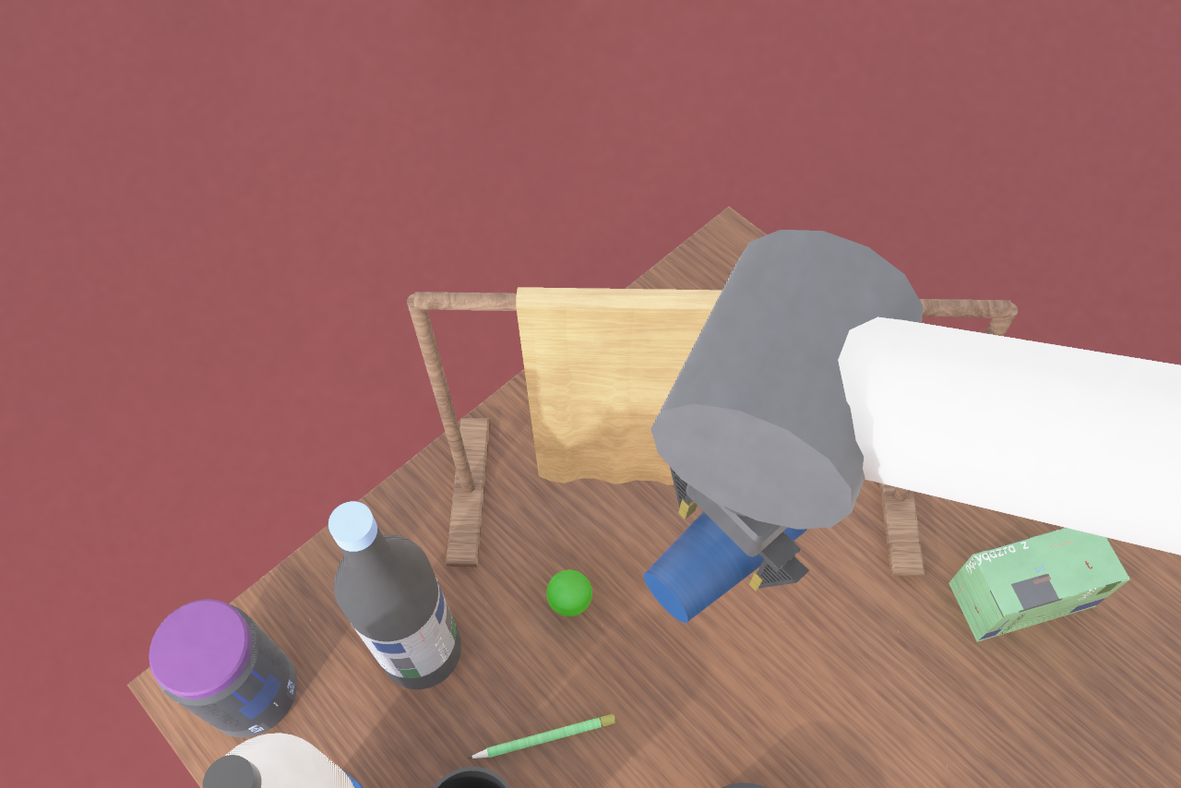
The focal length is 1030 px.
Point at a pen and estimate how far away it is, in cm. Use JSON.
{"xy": [545, 736], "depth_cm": 90.8}
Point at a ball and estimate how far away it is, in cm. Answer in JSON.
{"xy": [569, 592], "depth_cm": 94.0}
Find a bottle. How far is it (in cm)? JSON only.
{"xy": [393, 600], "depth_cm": 76.6}
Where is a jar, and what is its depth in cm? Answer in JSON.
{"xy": [222, 668], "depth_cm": 80.6}
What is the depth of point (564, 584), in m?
0.943
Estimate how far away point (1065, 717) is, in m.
0.917
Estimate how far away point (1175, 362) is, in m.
2.092
